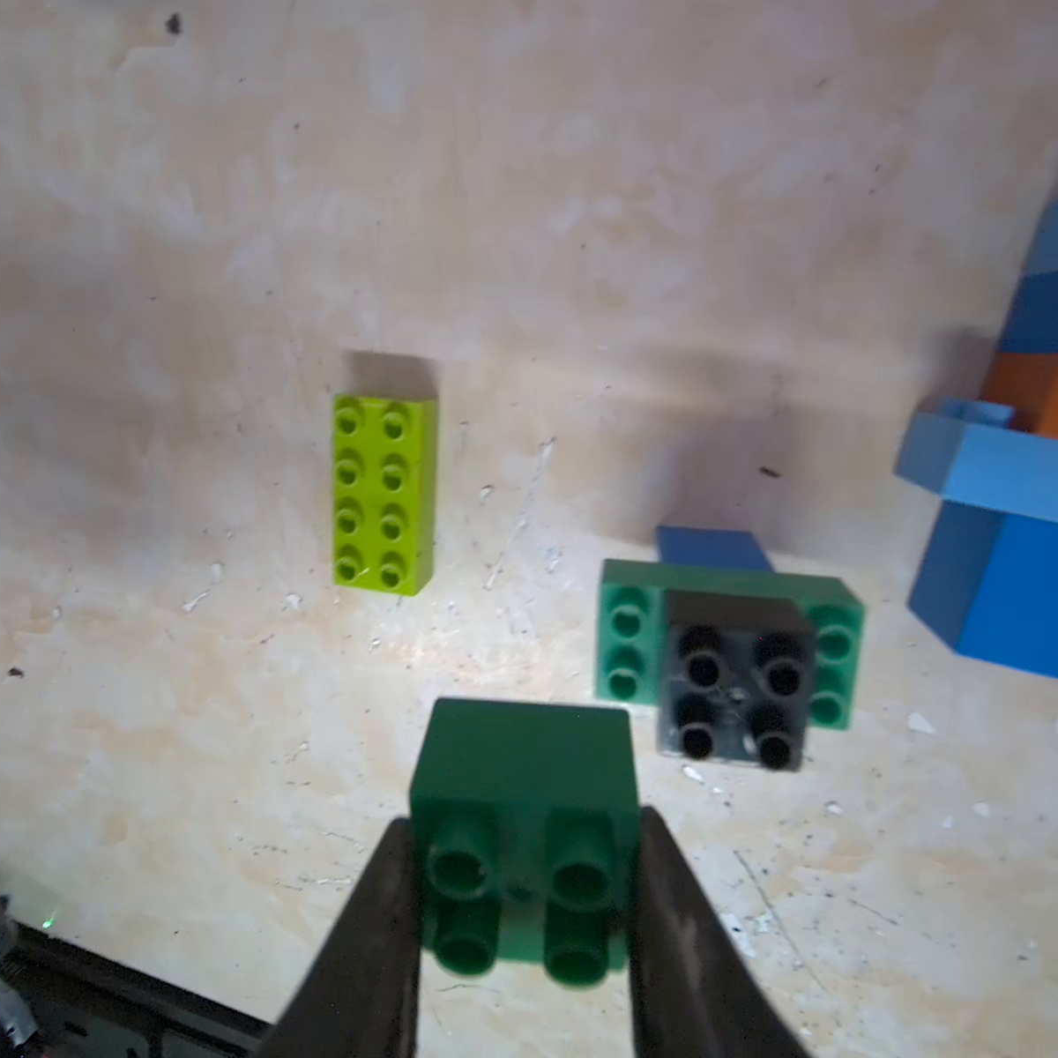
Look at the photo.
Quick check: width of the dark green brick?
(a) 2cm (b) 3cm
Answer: (b) 3cm
